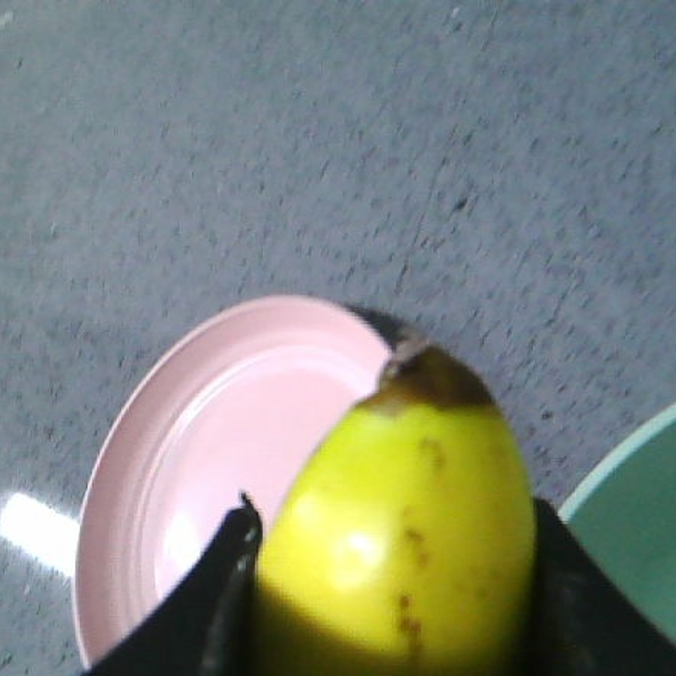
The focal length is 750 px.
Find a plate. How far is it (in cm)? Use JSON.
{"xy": [194, 438], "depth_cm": 38.3}
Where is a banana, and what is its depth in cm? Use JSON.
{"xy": [401, 509], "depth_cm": 8.3}
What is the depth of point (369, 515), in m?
0.084
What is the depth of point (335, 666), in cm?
8.5
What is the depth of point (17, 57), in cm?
68.7
